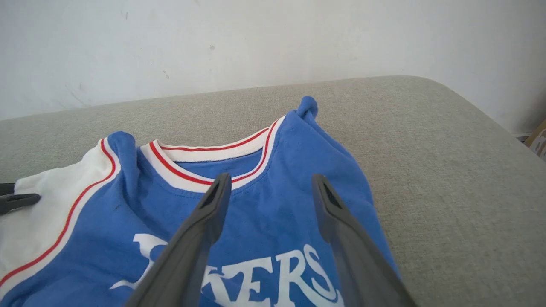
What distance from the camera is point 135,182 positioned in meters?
0.195

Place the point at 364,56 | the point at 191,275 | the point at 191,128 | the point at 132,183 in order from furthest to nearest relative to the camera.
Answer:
1. the point at 364,56
2. the point at 191,128
3. the point at 132,183
4. the point at 191,275

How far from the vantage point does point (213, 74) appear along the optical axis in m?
0.494

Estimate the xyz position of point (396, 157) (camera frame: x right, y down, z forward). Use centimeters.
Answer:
(13.4, 0.5, 22.1)

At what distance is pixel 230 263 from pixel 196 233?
0.094 meters

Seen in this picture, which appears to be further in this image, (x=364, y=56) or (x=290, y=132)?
(x=364, y=56)

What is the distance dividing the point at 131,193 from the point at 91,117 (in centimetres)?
25.0

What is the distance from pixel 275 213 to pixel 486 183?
0.207 metres

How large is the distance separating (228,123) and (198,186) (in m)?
0.112

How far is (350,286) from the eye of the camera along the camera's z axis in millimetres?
63

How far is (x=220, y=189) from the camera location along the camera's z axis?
93mm

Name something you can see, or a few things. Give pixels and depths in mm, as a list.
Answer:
- pale wall (256,39): 441 mm

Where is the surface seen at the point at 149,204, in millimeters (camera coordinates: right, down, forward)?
(-109, 47, 189)

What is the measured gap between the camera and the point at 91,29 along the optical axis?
42.0 cm

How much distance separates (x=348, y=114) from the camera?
0.285m

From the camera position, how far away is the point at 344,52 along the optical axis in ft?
1.511

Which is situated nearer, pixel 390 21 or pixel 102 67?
pixel 390 21

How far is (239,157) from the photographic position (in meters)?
0.227
